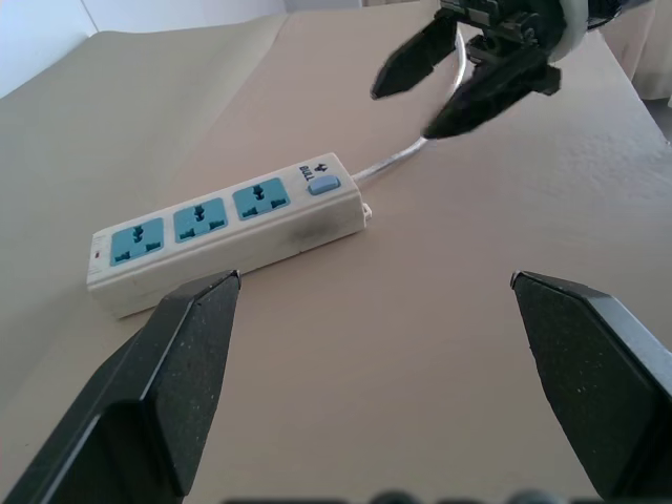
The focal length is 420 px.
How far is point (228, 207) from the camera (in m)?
0.28
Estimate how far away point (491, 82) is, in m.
0.23
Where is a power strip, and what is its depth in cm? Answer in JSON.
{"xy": [246, 226], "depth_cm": 26.9}
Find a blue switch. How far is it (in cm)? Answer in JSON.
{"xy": [328, 183], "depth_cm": 27.8}
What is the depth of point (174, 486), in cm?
6.7
